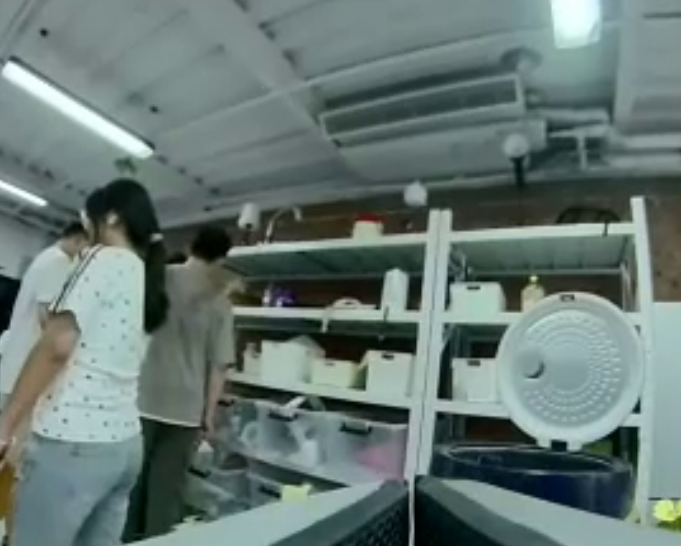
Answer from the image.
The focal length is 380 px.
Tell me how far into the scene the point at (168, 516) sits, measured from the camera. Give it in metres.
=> 1.51
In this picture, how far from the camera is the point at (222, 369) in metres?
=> 1.77
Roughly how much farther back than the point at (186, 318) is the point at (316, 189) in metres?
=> 1.50
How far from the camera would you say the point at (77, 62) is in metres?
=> 2.36
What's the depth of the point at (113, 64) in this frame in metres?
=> 2.38
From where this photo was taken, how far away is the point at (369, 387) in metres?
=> 1.90
